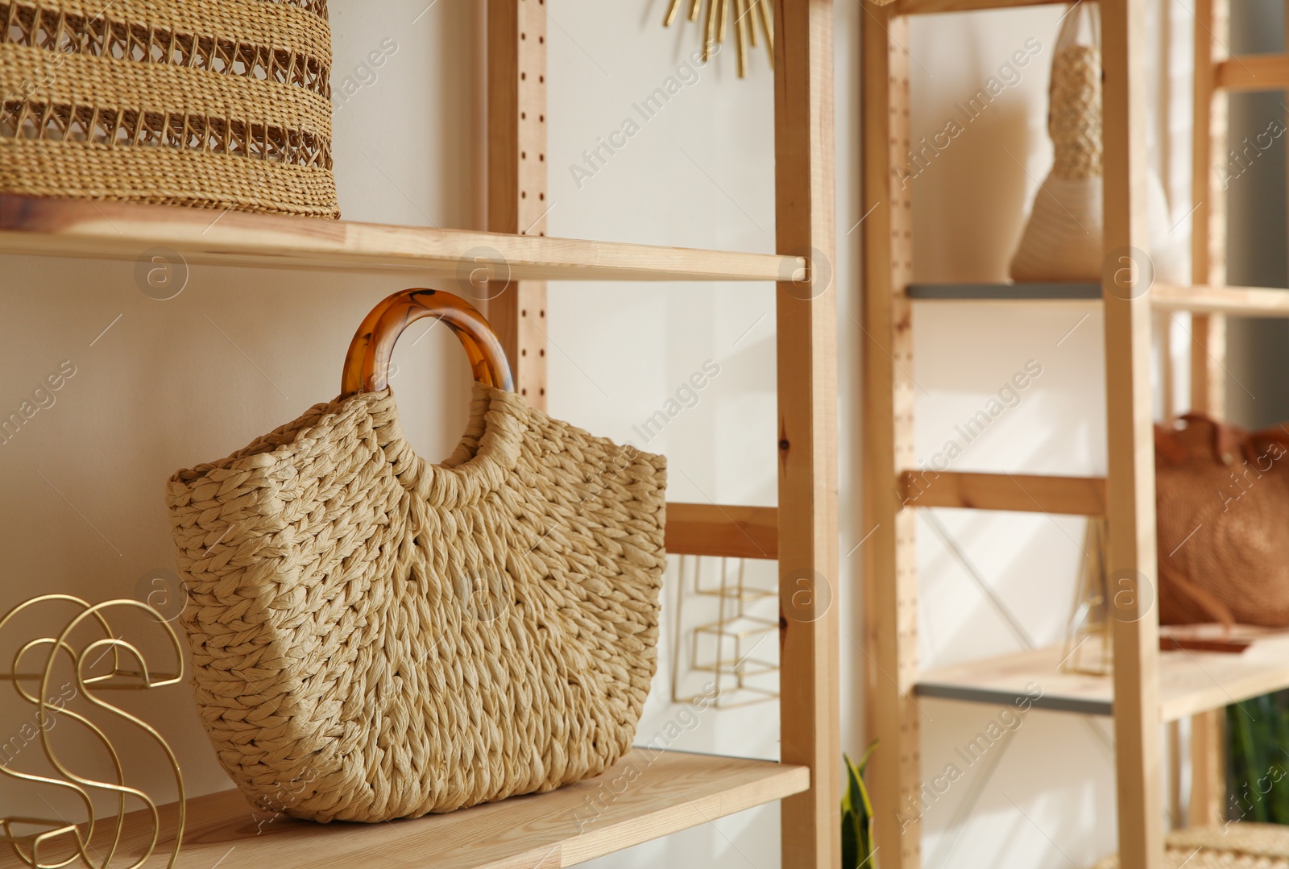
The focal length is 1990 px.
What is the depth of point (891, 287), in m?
2.242
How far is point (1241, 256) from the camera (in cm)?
305.2
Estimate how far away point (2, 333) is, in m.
1.485
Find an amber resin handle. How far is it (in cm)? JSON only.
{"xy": [405, 315], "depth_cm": 149.4}
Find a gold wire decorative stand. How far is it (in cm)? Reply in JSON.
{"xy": [1091, 610], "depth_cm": 263.1}
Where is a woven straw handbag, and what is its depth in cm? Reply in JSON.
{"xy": [419, 596], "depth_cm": 147.1}
